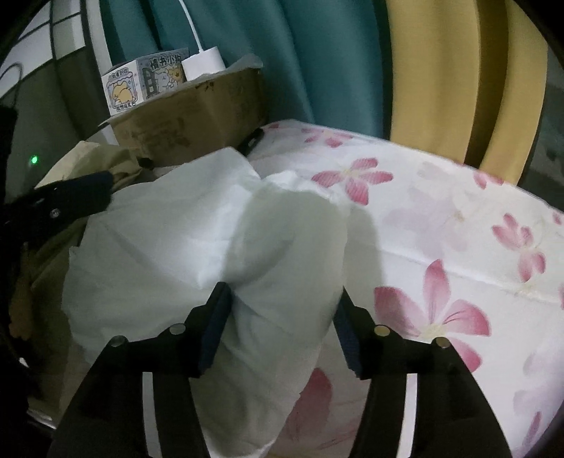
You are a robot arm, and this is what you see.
Relative to the camera, the point at column 332, row 291 sits at a depth of 4.2 inches.
The point at column 233, row 175 is more remote from the camera than the point at column 386, row 392 by 4.6 inches.
Between the point at column 269, row 314 and the point at column 362, row 334, the nearer to the camera turns out to be the point at column 362, row 334.
In camera coordinates, the point at column 372, row 401 has a depth of 1.7 inches.
The depth of the point at column 381, row 298 is 5.6 inches.
